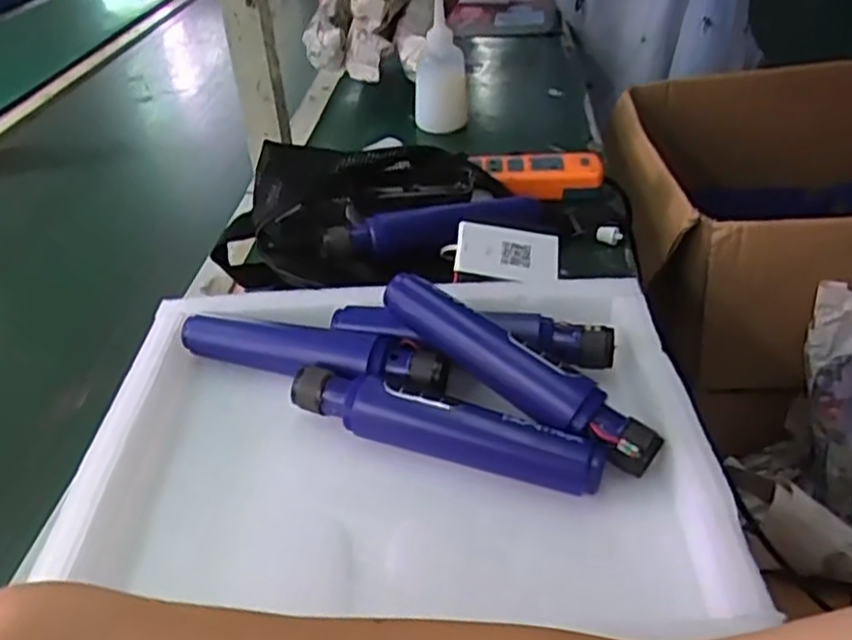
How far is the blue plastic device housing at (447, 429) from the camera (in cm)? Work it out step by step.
Edges: (292, 387), (602, 472)
Physical size ~ 19.0 cm
Size in pixels = sqrt((602 - 292)**2 + (472 - 387)**2) = 321 px
Focal length ~ 710 px
Depth = focal length * physical size / size in pixels = 710 * 19.0 / 321 = 42.0 cm
